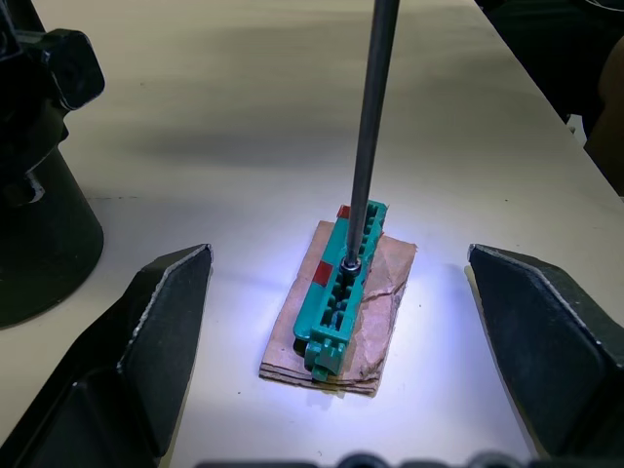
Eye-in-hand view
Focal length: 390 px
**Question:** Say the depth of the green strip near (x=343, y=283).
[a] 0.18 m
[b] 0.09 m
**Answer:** [b]

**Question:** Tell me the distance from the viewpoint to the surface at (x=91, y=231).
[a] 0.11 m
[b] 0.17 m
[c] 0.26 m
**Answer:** [a]

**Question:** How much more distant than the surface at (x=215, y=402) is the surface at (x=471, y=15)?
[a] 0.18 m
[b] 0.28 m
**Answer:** [a]

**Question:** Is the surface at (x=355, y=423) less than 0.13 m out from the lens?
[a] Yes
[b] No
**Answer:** [a]

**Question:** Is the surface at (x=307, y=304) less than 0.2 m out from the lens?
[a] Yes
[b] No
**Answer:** [a]

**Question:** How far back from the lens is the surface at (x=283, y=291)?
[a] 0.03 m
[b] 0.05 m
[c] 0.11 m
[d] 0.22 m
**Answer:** [c]

